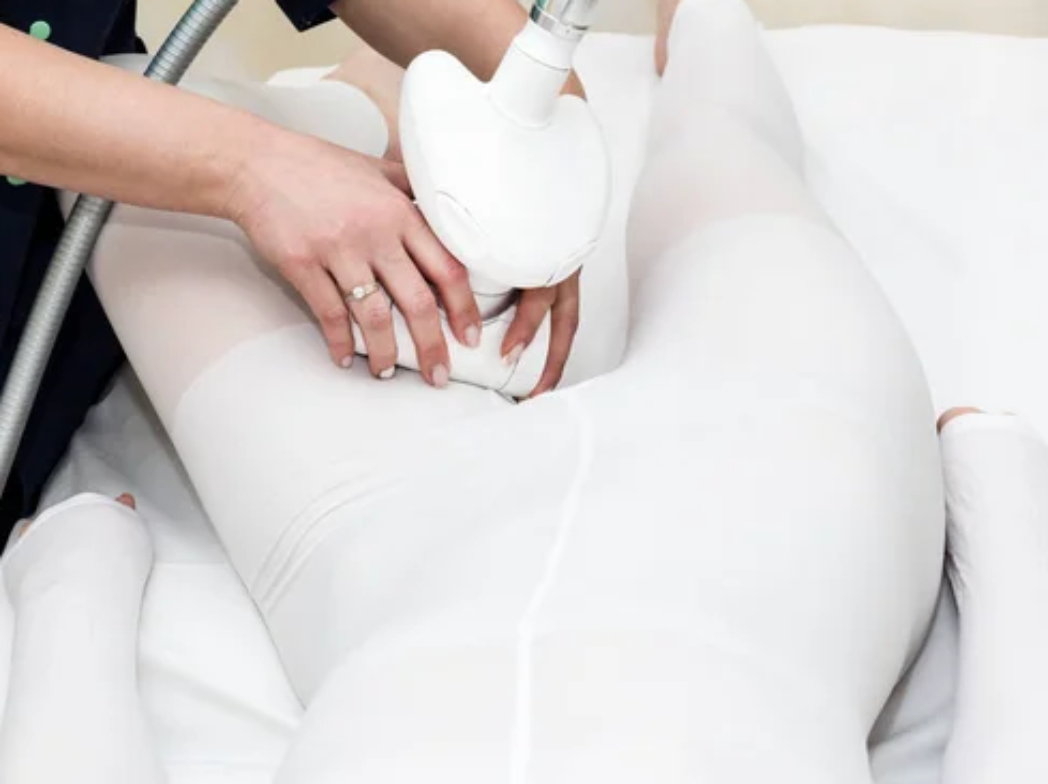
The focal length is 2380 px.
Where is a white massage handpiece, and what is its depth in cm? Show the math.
Pixel: (504, 189)
Edge pixels: (504, 390), (526, 26)
Size in pixels = √((526 − 504)² + (390 − 26)²) = 365 px
Real size ≈ 20.0 cm
Depth = focal length × real size / size in pixels = 2380 × 20.0 / 365 = 130.4 cm
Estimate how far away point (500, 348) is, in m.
1.39
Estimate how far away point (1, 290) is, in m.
1.51
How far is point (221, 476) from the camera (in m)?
1.36
